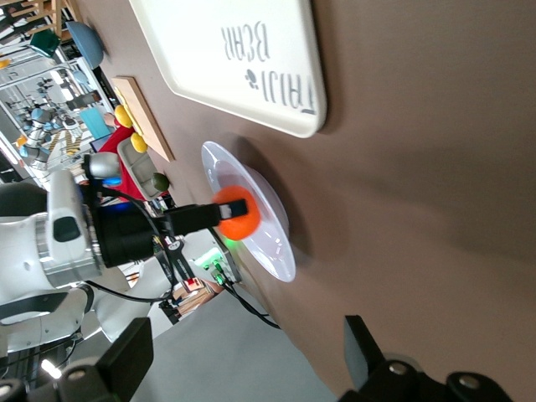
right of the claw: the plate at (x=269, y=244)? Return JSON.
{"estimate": true}
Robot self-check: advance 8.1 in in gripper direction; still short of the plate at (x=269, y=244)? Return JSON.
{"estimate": true}
